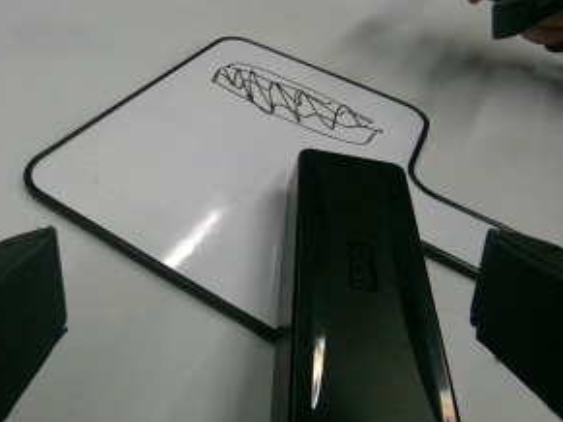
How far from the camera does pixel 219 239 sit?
7.37 inches

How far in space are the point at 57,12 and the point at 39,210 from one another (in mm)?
206

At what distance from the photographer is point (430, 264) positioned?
207 millimetres

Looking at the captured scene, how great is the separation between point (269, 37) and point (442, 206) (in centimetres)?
19.8

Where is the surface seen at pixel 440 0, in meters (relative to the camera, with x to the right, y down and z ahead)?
(0.168, -0.225, 0.474)

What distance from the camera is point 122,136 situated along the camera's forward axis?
22.0 cm

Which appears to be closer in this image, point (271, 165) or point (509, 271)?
point (509, 271)

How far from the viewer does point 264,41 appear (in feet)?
1.101

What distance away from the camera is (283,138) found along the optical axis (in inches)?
9.75

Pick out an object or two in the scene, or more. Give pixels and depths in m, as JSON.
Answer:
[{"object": "glossy black eraser", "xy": [362, 302], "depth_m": 0.143}, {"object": "small whiteboard", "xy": [198, 239], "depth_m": 0.184}]

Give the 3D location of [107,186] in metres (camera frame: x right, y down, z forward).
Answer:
(-0.084, -0.012, 0.194)

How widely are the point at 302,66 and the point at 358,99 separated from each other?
0.166ft

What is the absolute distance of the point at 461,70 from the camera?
1.210 feet

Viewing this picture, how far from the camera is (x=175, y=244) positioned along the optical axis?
0.180 metres

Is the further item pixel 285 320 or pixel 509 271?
pixel 285 320

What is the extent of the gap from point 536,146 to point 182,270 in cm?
26.4

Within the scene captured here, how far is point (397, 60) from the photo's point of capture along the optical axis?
0.359 m
